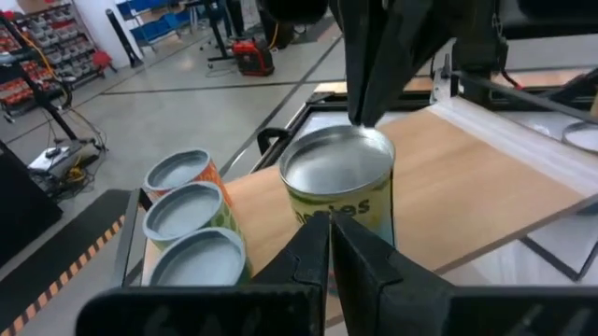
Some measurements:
- Is point (132, 50) or the shelf at (467, 177) the nearer one?
= shelf at (467, 177)
- As seen in the photo, which lies farther from the camera: point (565, 204) or point (531, 142)?
= point (531, 142)
- What's the distance from my viewpoint to point (12, 219) in millimeters? A rough figure will do. Just the number.
= 1902
- how far away is point (266, 259) from the camera in this shot
Answer in millimeters. A rough figure will do. Just the number.
= 250
- For this image, determine the depth of point (309, 267). Answer in millimeters. A rough figure will do. Just the number.
= 65
- how far away is point (236, 120) from the camera in this shot
Answer in millimeters. A rough figure will do. Just the number.
= 2845
